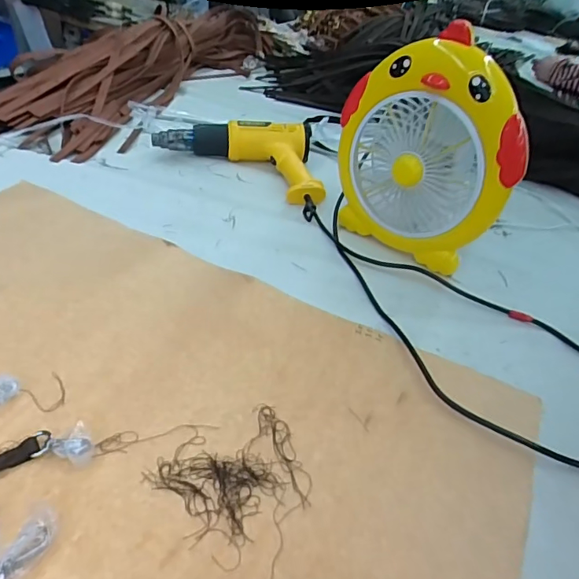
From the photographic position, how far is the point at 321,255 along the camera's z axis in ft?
2.205

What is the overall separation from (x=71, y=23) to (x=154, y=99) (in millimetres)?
1029

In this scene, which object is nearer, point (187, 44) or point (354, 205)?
point (354, 205)

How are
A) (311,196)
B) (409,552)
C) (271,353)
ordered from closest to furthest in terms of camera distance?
(409,552), (271,353), (311,196)

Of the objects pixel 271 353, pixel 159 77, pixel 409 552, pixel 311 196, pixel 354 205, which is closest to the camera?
pixel 409 552

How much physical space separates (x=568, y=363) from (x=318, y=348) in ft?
0.960

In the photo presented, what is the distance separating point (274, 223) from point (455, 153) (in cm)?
27.3

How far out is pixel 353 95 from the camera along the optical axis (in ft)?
2.109

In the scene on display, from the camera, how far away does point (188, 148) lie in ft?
2.785

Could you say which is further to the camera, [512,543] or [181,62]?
[181,62]

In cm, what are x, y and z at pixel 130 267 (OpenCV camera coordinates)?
(-20.1, -2.8, 60.5)

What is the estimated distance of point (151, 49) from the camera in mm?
1082

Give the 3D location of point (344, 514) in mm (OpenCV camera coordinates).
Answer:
(45, 184, 392)

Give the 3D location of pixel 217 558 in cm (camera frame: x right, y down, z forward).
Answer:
(-5.4, 20.1, 35.8)

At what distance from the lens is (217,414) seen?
1.493 feet

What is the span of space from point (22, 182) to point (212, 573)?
651 millimetres

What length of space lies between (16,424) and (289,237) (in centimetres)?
41.5

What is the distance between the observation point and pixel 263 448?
1.411 feet

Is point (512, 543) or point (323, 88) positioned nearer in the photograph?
point (512, 543)

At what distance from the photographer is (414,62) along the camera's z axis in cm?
57.1

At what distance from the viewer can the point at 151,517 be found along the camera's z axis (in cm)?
37.5

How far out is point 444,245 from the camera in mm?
639

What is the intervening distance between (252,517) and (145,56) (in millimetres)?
1022
